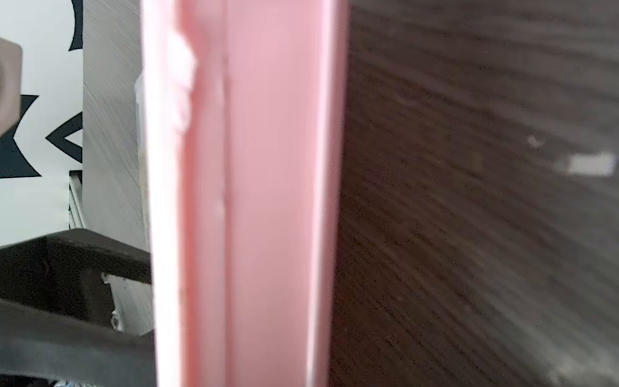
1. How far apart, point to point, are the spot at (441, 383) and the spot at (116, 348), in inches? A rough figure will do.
Around 3 inches.
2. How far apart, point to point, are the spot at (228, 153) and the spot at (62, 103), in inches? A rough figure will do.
Around 19 inches.
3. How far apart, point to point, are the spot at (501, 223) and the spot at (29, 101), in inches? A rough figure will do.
Around 20 inches.
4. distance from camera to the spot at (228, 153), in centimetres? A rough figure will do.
5 centimetres or so.
